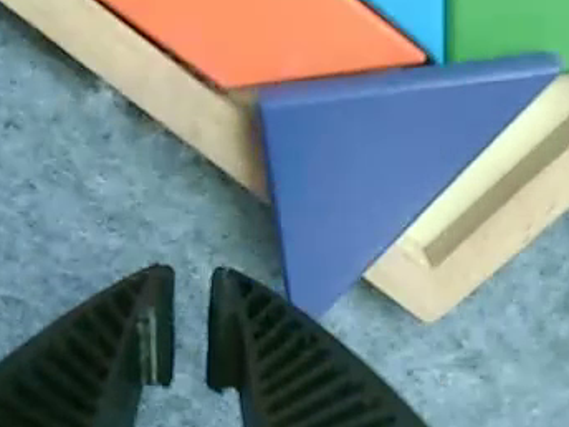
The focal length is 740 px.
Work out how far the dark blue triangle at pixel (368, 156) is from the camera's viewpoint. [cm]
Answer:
12.8 centimeters.
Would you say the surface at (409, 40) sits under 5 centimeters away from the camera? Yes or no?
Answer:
No.
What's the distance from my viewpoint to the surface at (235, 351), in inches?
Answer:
4.5 inches.
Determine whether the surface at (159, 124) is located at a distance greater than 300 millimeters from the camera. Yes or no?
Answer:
No.
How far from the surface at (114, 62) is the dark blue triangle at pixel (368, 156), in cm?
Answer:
4.6 centimeters.
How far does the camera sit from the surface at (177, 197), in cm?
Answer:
14.4 centimeters.
